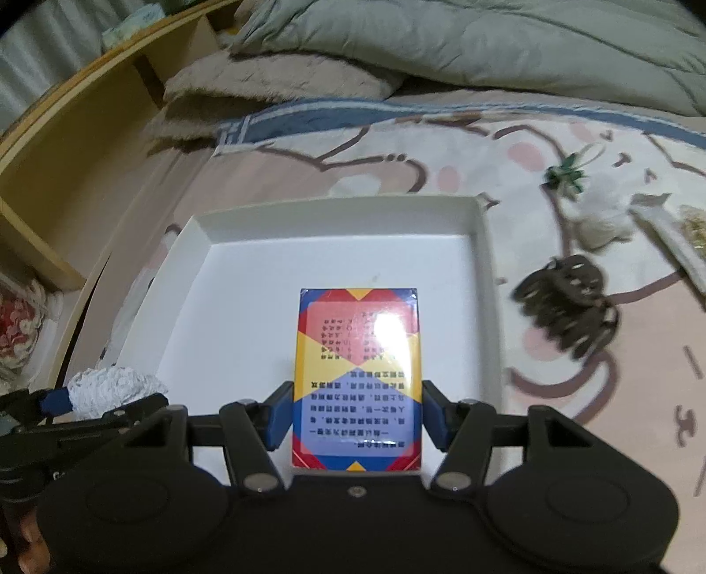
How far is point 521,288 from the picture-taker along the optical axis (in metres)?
0.250

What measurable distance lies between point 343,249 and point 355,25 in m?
0.422

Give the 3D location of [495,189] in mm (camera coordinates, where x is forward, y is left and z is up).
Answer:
(329, -151, 130)

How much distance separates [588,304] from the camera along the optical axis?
198 millimetres

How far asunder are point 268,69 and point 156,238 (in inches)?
13.39

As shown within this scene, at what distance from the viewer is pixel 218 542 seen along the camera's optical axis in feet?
0.125

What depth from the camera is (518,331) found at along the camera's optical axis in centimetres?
24.6

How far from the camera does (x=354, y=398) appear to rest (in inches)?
5.13

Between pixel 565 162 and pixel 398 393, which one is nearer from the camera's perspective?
pixel 398 393

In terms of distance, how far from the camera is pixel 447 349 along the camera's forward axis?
0.829 ft

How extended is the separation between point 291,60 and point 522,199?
0.445m

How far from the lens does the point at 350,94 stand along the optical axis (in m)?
0.467

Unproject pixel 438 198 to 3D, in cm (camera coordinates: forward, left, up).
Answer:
(28.5, -7.3, 9.8)

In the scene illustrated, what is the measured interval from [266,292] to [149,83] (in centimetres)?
93.7

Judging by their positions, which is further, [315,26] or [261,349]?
[315,26]

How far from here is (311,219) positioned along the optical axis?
0.329 meters

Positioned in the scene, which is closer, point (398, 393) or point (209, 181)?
point (398, 393)
